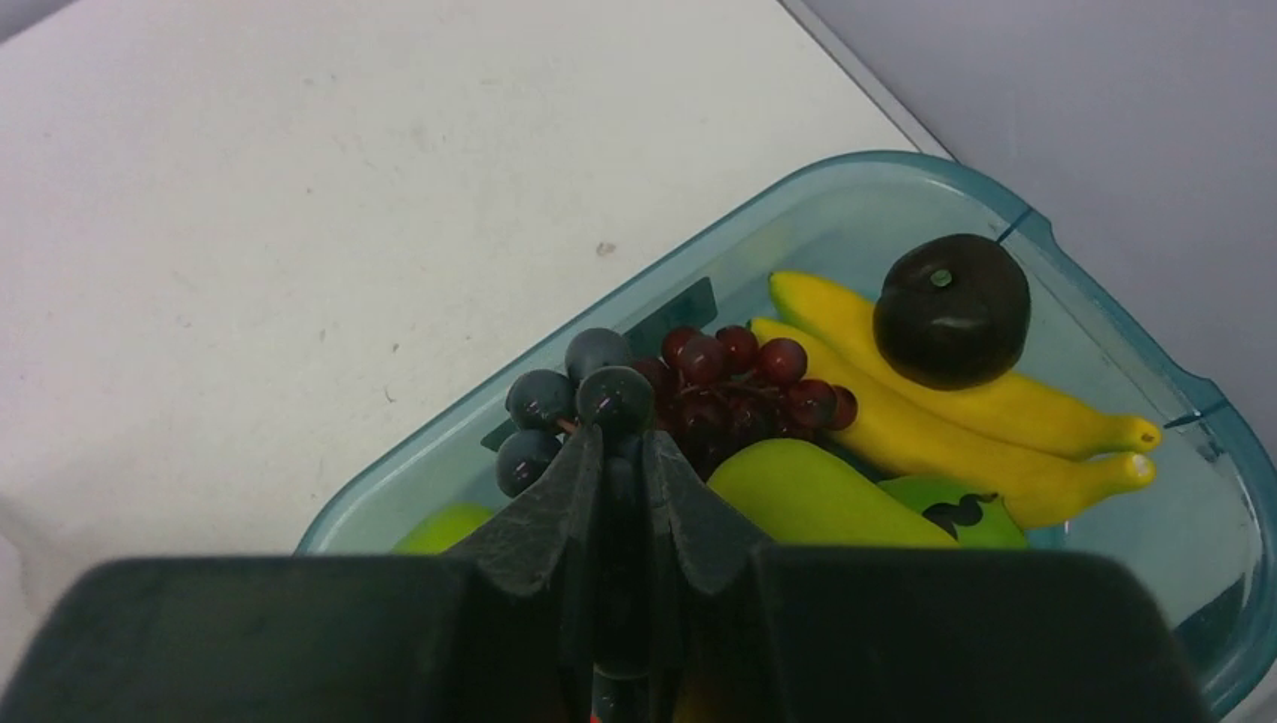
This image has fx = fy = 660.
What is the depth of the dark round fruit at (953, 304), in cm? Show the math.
Physical span ≈ 6.6 cm
Edge pixels: (944, 389), (961, 233)
Apparent span = √((961 − 944)² + (389 − 233)²) = 157 px
Depth = focal length × physical span ÷ apparent span = 660 × 6.6 ÷ 157 = 27.7 cm
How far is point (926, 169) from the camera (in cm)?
29.0
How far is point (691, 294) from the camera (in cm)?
29.5
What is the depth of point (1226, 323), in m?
0.311
